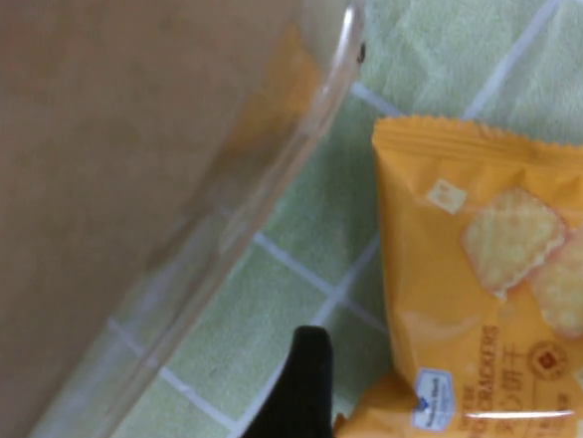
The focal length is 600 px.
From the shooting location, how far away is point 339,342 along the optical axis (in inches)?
6.72

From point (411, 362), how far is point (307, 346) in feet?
0.18

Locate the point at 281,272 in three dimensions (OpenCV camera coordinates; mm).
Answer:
(-3, 15, 173)

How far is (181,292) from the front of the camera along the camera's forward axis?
6.98 inches

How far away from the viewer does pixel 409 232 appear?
0.15 meters

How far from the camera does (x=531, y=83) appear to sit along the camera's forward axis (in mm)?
160

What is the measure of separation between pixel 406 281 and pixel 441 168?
2.9 cm

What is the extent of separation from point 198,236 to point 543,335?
9.5 cm

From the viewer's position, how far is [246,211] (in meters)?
0.17

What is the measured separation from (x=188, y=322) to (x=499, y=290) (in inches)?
3.45

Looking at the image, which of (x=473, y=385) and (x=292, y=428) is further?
(x=473, y=385)

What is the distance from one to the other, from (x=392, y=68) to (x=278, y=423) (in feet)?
0.37

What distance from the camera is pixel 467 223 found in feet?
0.48

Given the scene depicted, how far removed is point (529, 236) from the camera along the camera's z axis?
14.3 cm

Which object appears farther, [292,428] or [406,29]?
[406,29]

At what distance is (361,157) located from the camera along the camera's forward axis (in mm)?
167

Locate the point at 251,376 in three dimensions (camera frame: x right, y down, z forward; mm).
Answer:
(-12, 46, 175)

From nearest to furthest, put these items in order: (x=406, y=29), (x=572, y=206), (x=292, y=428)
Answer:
(x=292, y=428) → (x=572, y=206) → (x=406, y=29)

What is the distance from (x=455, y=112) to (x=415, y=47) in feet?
0.07

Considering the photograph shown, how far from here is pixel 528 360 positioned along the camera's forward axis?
0.14 m

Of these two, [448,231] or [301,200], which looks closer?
[448,231]

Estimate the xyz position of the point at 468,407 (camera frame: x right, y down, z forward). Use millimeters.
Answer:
(42, 45, 144)

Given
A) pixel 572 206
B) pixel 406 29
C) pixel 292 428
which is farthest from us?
pixel 406 29
